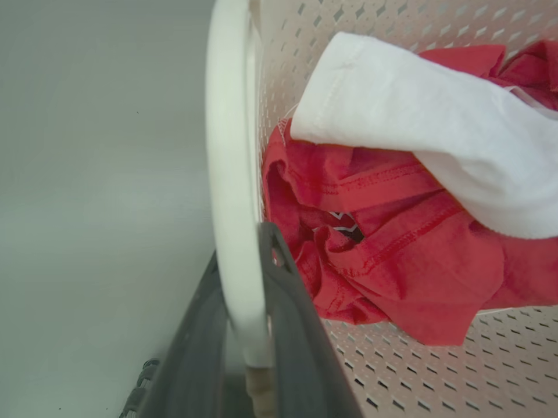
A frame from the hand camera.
Not the pixel distance, the real one: how far is the spot at [443, 267] from the spot at [387, 275]? Answer: ~31 mm
What's the camera's distance to the spot at [330, 194]? Answer: ~174 mm
I want to know how far the spot at [387, 275] is from the camera. Answer: ~186 mm
Is the spot at [443, 267] further away from the camera than the spot at [157, 83]? Return a boolean. Answer: false
Depth to the spot at [83, 19], please. Answer: ~283 mm
What is the distance between the camera and the spot at [405, 301]? Answer: ~187 mm
